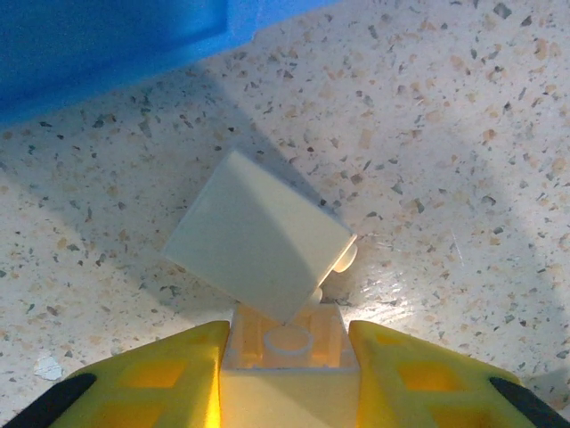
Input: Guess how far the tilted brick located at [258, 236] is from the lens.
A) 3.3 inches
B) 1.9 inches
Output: A
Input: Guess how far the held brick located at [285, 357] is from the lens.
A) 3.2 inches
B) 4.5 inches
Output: A
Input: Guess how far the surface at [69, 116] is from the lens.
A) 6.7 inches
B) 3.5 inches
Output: B
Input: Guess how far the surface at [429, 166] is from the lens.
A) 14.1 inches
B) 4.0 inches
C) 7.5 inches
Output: B
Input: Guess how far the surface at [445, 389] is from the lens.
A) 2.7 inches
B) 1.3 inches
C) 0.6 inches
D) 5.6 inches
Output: A
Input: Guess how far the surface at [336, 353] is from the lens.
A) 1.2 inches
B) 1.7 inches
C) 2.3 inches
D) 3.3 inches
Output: D
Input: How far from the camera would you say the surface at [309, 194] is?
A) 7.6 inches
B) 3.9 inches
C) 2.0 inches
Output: B
